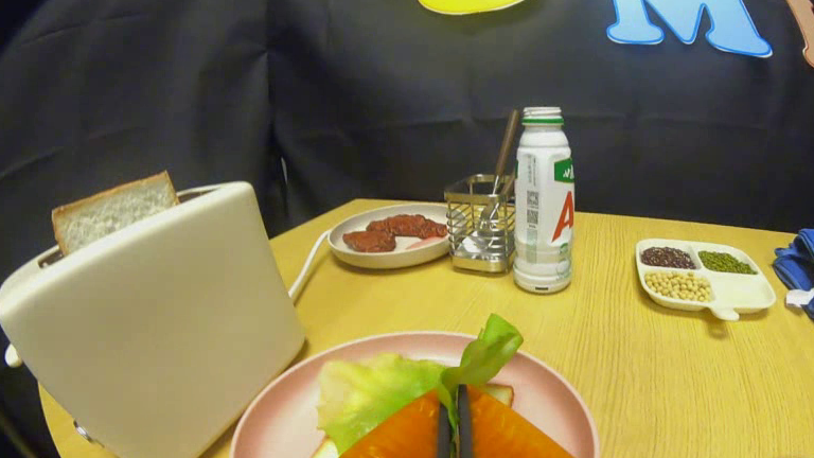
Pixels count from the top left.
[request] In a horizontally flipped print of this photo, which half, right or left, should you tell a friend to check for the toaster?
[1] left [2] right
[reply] [2] right
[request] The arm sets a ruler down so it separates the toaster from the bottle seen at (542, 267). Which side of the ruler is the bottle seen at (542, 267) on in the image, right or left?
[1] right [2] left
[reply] [1] right
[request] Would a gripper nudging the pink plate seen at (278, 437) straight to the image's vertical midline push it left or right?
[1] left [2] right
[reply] [2] right
